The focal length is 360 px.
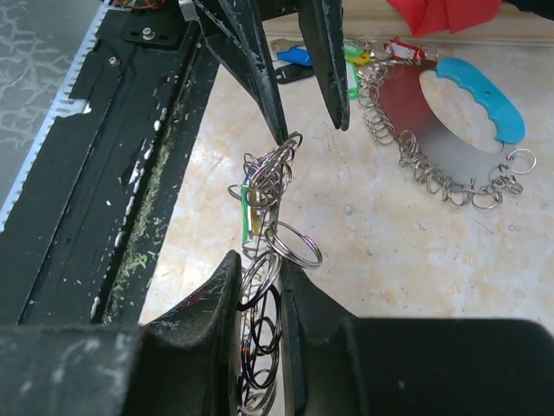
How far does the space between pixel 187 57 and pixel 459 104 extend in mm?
301

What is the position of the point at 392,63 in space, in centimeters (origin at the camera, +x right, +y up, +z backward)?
(12.3, 15.4, -37.9)

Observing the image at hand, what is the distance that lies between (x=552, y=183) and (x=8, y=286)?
0.507m

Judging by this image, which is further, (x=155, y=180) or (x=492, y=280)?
(x=155, y=180)

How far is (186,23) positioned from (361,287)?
1.149 ft

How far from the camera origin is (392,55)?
0.384 meters

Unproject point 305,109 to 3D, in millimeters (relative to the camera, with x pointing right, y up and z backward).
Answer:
(30, 102, -370)

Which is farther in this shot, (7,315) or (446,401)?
(7,315)

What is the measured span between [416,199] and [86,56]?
0.392 metres

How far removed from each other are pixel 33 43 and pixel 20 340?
0.503 m

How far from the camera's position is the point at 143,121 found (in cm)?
37.3

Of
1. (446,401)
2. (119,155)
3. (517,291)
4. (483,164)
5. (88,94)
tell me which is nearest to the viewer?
(446,401)

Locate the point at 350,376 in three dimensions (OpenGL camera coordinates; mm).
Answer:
(8, -17, -36)

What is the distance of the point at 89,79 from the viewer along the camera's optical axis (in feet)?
1.284

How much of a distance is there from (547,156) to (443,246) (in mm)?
140

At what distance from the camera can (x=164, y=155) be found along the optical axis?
380 mm

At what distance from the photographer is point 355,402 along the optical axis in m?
0.034

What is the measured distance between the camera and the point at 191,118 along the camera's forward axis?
39.2 centimetres

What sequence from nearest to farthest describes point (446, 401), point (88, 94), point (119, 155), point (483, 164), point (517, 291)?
point (446, 401)
point (517, 291)
point (483, 164)
point (119, 155)
point (88, 94)

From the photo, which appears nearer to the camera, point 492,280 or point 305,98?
point 492,280

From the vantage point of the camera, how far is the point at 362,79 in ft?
1.232

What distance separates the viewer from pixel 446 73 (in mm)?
371

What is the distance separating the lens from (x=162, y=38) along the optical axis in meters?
0.404
